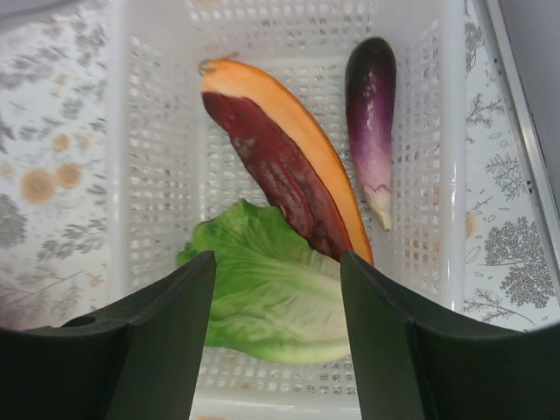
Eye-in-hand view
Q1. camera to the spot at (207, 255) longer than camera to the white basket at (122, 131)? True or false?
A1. False

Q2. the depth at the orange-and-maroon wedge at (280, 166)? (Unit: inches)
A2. I'd estimate 12.8 inches.

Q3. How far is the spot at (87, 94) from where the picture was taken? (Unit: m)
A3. Looks like 0.379 metres.

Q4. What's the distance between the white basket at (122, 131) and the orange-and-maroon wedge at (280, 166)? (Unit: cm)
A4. About 13.7 centimetres apart.

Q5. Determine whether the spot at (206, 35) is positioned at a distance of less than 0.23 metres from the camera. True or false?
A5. False

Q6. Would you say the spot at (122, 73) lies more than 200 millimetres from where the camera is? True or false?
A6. True

